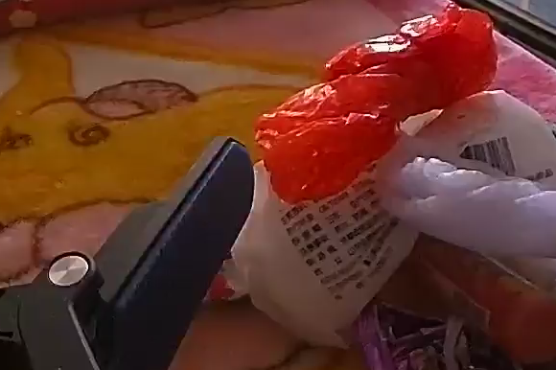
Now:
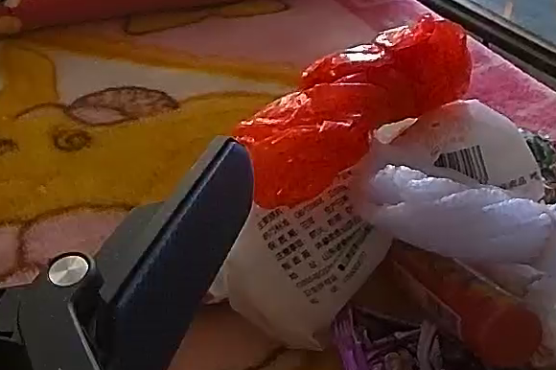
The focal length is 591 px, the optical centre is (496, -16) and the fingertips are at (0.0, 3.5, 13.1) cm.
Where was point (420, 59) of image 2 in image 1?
[446, 50]
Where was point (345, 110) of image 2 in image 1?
[371, 101]
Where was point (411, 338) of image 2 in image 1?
[438, 334]
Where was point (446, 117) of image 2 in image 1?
[472, 108]
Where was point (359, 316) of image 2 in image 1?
[384, 312]
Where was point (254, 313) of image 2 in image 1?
[276, 310]
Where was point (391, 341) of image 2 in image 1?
[417, 337]
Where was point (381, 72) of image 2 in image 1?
[406, 63]
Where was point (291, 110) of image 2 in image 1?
[316, 102]
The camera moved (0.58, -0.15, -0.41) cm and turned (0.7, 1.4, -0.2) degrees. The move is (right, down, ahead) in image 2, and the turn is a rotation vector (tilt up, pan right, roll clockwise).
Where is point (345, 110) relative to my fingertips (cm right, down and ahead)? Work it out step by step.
In image 1: (371, 101)
Lens distortion: too large to triangulate
Estimated depth ≈ 22.0 cm
Right of the camera ≈ -5.9 cm
Down from the camera ≈ 4.9 cm
Offset = (right, down, depth) - fingertips = (-5.9, 4.9, 22.0) - (0.0, 3.5, 13.1) = (-5.9, 1.4, 8.9) cm
Between the fingers? no
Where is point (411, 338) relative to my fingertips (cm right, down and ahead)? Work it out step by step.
In image 1: (438, 334)
Lens distortion: too large to triangulate
Estimated depth ≈ 20.6 cm
Right of the camera ≈ -3.4 cm
Down from the camera ≈ 14.4 cm
Offset = (right, down, depth) - fingertips = (-3.4, 14.4, 20.6) - (0.0, 3.5, 13.1) = (-3.4, 10.9, 7.5) cm
Between the fingers? no
